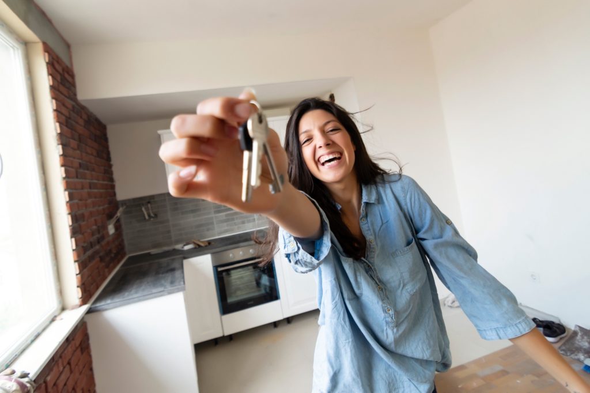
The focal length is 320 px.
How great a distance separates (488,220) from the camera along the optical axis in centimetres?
282

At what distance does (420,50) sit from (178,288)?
9.64ft

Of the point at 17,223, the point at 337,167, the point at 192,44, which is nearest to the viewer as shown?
the point at 337,167

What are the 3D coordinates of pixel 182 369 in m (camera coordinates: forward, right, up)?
(1.98, -0.70, -1.08)

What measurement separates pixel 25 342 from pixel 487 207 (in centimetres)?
327

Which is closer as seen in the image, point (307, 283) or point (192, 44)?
point (192, 44)

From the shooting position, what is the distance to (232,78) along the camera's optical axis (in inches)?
101

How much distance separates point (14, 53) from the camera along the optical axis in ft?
5.48

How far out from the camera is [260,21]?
238 cm

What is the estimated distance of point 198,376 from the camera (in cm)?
247

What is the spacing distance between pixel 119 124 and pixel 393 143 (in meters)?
2.69

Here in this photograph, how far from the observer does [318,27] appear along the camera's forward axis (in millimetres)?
2646

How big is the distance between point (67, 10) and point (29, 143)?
85cm

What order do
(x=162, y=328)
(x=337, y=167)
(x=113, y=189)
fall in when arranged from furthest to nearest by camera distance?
(x=113, y=189)
(x=162, y=328)
(x=337, y=167)

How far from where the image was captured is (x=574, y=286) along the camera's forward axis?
2252mm

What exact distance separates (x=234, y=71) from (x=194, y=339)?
2315 millimetres

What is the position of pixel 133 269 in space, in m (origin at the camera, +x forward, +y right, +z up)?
(2.64, -1.35, -0.61)

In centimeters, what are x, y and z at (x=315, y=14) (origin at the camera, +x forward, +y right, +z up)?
(243, 16, 139)

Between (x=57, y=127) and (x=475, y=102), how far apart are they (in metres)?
3.08

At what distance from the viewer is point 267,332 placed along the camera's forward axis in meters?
3.04

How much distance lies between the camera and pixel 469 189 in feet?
9.75

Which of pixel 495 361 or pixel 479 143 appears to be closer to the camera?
pixel 495 361

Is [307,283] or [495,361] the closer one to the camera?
[495,361]
